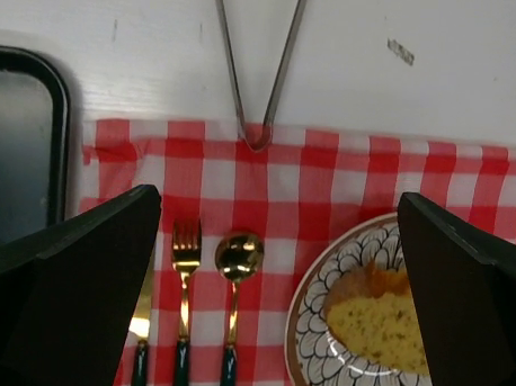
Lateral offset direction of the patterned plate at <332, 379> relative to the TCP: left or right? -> right
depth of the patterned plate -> 39 centimetres
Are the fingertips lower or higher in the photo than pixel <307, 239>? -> higher
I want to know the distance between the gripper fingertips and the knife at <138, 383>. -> 29 centimetres
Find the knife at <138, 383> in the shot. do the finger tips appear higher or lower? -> higher
